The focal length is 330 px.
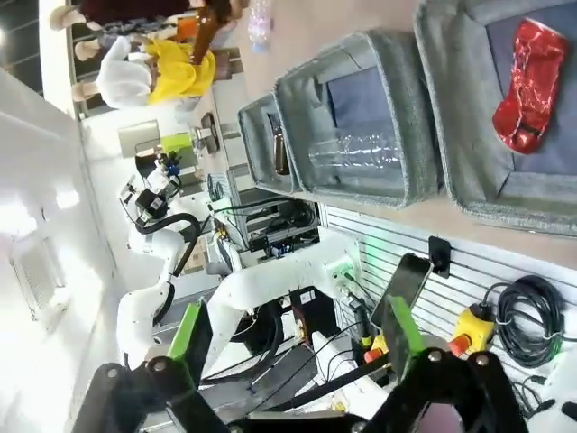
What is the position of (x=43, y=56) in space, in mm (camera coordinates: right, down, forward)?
(-4472, -3026, 4220)

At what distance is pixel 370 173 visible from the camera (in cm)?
51.5

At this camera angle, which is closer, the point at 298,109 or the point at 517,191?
the point at 517,191

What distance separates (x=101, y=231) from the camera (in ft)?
14.296

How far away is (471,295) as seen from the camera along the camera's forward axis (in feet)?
1.889

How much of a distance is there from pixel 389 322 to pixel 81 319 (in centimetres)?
344.6

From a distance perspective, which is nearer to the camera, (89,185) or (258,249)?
(258,249)

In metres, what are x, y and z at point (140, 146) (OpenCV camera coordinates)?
(-2.454, -1.251, 4.939)

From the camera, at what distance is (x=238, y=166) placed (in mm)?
2226

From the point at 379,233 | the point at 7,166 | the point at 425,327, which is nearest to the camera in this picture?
the point at 425,327

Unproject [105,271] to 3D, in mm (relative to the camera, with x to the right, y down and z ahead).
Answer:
(-2472, 652, 3906)

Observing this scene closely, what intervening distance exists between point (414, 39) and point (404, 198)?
203mm

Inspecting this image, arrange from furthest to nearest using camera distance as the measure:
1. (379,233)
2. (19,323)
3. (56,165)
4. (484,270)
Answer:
1. (56,165)
2. (19,323)
3. (379,233)
4. (484,270)

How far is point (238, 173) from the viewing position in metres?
2.231

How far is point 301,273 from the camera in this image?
0.897 metres

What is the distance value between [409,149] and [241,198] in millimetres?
2044

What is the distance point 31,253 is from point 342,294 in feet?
8.733

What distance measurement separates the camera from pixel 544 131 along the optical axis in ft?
0.751

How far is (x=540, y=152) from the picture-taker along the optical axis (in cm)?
25.6

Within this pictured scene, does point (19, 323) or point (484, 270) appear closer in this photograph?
point (484, 270)

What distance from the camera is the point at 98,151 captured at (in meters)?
4.679

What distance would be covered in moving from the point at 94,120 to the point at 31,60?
188.7 cm

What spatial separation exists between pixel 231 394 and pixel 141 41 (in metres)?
2.926
